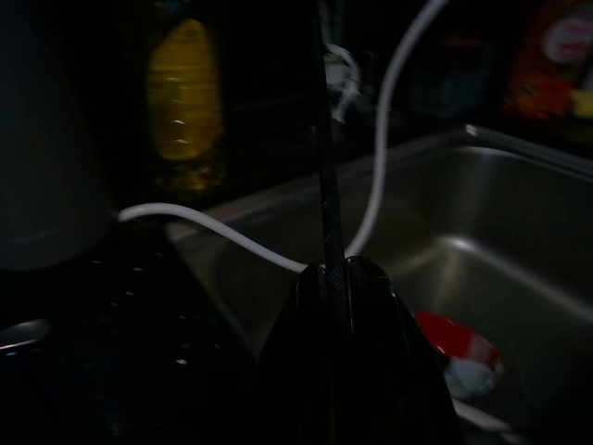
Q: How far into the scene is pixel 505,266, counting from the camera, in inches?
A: 23.1
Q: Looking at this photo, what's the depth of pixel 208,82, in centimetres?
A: 35.8
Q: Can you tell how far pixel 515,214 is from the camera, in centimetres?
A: 56.5
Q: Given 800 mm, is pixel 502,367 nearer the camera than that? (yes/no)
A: Yes
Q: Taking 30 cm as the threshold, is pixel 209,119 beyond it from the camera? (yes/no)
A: Yes
